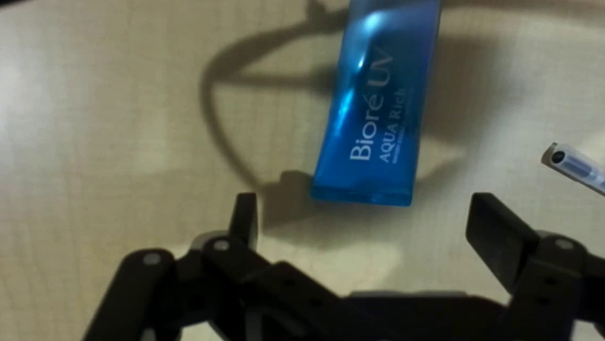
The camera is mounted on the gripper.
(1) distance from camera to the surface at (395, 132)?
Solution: Around 0.191 m
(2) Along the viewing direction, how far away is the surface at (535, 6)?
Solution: Around 0.216 m
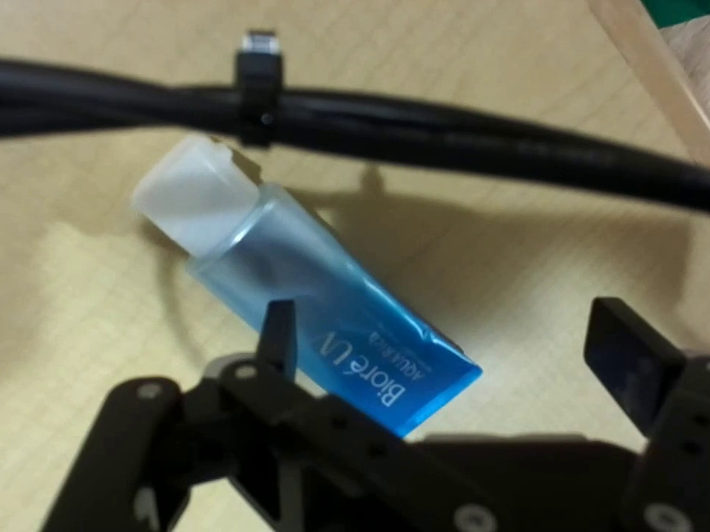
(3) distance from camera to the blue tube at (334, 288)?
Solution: Around 0.184 m
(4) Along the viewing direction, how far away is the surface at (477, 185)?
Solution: Around 0.212 m
